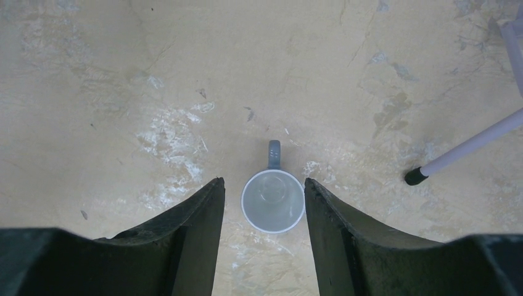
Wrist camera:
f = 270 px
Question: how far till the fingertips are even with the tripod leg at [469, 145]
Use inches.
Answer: About 4.9 inches, forward only.

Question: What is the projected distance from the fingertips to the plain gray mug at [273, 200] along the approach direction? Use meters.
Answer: The plain gray mug at [273, 200] is 0.097 meters ahead.

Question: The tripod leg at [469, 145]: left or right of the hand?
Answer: Right, that's it.

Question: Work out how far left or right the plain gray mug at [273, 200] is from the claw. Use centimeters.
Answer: About 1.0 centimeters to the right.

